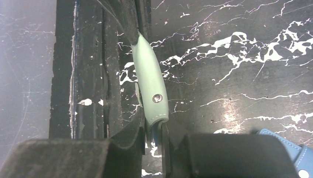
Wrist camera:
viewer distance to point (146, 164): 24.1 centimetres
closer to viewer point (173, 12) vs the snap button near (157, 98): the snap button near (157, 98)
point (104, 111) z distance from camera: 28.6 centimetres
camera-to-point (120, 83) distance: 28.5 centimetres
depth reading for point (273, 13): 23.7 centimetres
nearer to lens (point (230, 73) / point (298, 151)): point (298, 151)
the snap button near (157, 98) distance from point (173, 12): 23.1 centimetres
